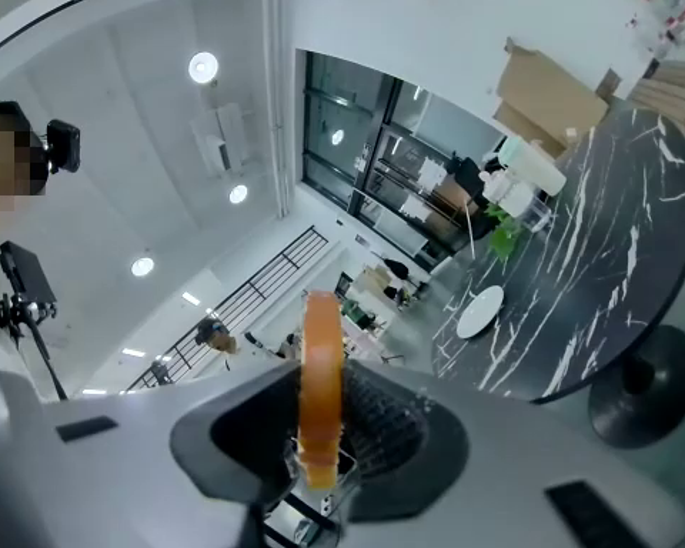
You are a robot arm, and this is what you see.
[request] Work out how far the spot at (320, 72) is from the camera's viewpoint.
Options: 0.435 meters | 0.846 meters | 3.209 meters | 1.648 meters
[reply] 3.209 meters
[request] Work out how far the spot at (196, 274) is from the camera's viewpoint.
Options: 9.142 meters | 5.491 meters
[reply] 5.491 meters
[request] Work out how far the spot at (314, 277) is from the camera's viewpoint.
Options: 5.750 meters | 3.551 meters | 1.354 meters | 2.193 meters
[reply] 5.750 meters
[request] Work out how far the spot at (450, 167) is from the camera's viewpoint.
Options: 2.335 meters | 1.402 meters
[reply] 2.335 meters
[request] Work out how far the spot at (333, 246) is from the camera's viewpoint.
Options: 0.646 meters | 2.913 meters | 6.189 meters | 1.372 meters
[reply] 6.189 meters
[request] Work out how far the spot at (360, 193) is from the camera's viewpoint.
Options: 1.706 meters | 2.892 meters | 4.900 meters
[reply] 4.900 meters
